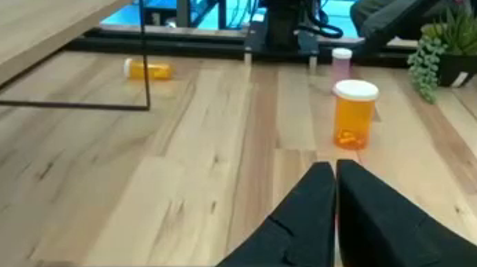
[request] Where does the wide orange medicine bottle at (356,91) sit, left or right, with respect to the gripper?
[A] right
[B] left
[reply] [A] right
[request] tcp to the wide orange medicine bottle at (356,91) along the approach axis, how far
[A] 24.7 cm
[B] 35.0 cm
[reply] [B] 35.0 cm
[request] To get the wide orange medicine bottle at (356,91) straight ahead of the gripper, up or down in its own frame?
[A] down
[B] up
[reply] [A] down
